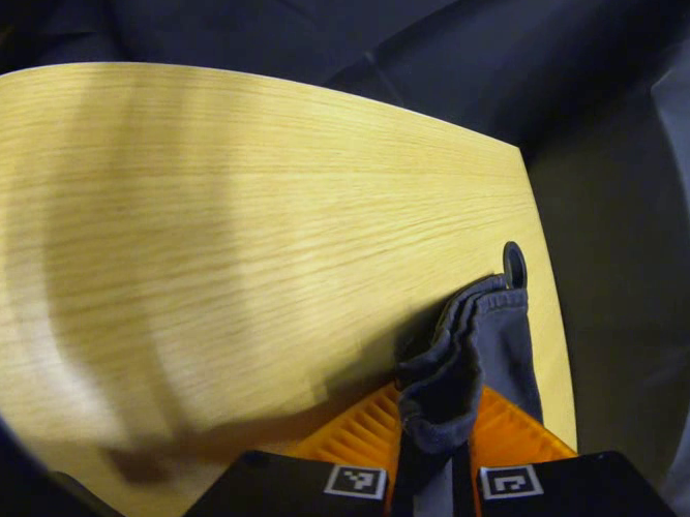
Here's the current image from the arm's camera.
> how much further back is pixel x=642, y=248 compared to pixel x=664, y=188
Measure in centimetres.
3.5 cm
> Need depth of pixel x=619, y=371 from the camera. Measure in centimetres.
25.8 cm
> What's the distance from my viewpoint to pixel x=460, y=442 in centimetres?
8.5 cm
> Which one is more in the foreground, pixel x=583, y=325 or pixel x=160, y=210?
pixel x=160, y=210
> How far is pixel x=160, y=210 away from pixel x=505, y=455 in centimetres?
13.8 cm
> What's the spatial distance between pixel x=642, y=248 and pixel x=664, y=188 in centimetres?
7.2 cm
